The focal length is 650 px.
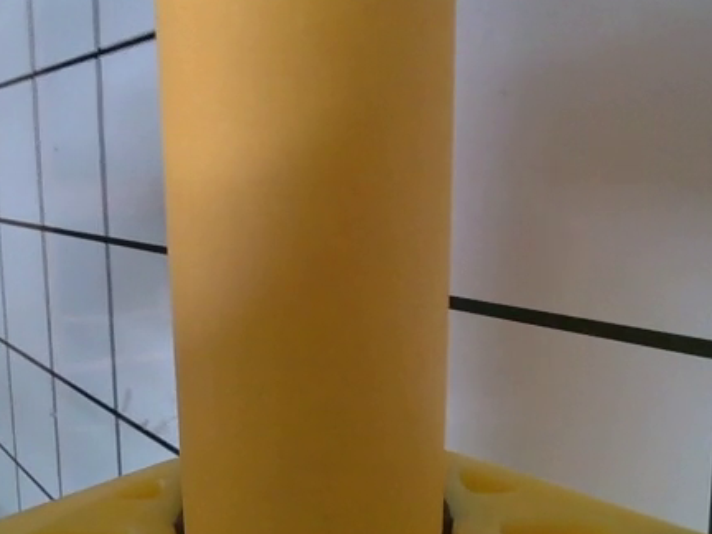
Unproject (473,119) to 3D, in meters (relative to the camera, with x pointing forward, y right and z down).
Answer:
(0.178, 0.031, -0.040)

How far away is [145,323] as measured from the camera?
0.325 meters

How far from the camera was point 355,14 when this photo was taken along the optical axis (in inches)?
2.15

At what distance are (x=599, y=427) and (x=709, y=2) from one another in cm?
9.8

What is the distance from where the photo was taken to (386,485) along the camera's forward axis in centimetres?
6.4

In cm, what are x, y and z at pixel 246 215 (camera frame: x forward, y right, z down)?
(5.8, -1.0, -0.5)

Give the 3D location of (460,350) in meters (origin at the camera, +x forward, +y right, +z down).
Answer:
(0.190, 0.029, 0.024)

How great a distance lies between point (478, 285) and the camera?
0.601 feet

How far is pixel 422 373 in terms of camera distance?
6.4 centimetres

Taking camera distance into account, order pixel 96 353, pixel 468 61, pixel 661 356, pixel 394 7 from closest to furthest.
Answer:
1. pixel 394 7
2. pixel 661 356
3. pixel 468 61
4. pixel 96 353

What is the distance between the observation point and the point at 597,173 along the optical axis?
6.16 inches

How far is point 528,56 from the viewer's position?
165 mm

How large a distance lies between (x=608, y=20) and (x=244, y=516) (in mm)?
136

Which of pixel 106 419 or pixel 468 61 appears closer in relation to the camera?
pixel 468 61

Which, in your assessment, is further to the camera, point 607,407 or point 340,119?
point 607,407

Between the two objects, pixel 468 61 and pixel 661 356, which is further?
pixel 468 61

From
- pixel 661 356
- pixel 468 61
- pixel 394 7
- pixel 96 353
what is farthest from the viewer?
pixel 96 353

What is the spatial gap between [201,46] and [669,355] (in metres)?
0.131

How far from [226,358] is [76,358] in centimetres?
37.8

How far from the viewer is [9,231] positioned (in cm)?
46.9

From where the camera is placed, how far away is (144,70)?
0.980ft

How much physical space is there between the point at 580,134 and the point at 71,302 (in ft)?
1.101

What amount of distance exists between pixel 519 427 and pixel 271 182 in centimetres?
14.2
